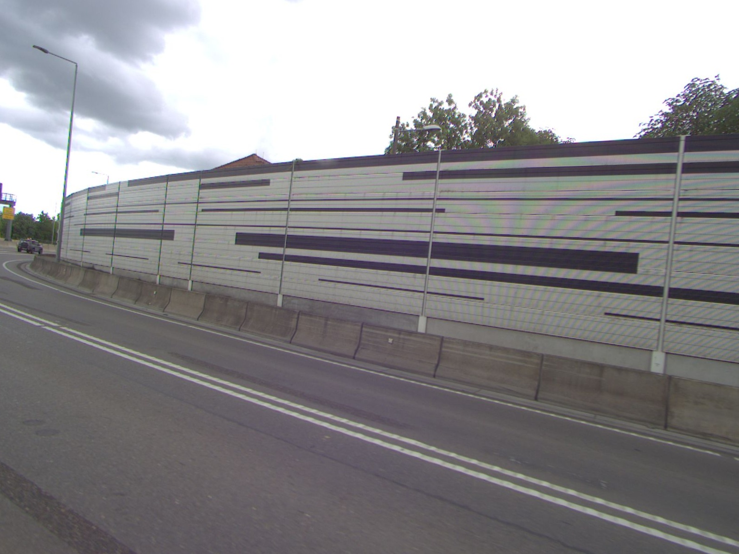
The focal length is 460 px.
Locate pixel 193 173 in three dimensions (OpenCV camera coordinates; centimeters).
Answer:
(-675, -379, 1753)

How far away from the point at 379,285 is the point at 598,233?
209 inches

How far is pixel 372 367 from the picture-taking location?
9.77 m

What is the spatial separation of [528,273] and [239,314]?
7.88 m

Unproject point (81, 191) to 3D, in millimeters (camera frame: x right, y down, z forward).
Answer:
(-16869, -4800, 26792)

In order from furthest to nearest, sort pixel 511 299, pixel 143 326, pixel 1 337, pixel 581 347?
pixel 143 326 > pixel 511 299 > pixel 581 347 > pixel 1 337

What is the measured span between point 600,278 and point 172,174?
636 inches

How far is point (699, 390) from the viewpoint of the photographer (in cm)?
731

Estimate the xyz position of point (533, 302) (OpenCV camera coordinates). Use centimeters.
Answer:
(361, 55, 1002)

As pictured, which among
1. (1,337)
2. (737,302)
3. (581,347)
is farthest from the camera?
(581,347)

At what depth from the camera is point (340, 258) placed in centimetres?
1293

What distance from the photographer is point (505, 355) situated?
885cm

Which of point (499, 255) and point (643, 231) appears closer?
point (643, 231)

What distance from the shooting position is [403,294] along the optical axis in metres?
11.7

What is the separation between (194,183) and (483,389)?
13514 mm

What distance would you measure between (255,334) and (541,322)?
726 centimetres

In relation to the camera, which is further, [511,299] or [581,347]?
[511,299]

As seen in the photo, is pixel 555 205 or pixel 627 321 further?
pixel 555 205

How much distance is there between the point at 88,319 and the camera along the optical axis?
36.5 ft

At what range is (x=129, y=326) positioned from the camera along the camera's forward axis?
1084 centimetres

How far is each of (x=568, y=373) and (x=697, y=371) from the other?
2.51 m

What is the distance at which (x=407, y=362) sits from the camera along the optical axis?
9.76 m

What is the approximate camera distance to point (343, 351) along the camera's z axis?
10.6 metres
